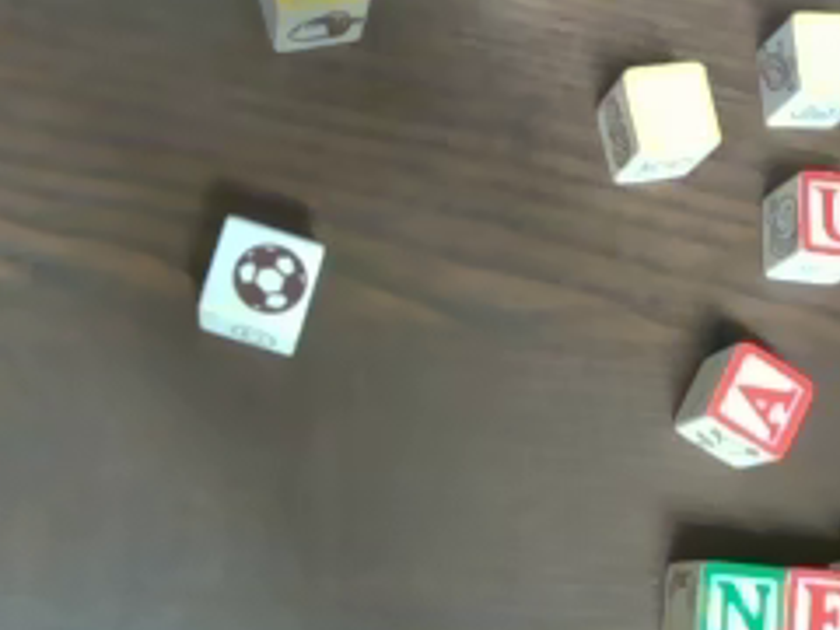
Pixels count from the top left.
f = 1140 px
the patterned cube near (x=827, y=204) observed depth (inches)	15
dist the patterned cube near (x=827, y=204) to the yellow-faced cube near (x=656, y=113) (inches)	3
